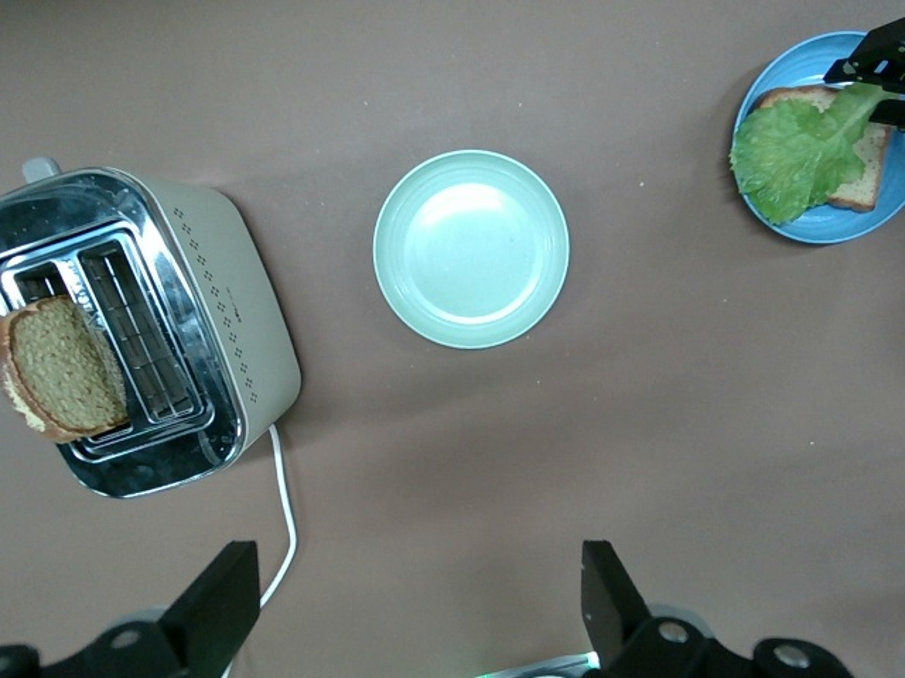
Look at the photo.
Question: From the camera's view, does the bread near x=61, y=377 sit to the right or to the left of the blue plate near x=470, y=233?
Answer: Left.

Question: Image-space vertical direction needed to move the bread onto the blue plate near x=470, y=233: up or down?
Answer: Up.

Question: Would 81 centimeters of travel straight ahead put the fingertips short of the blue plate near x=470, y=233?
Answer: No.

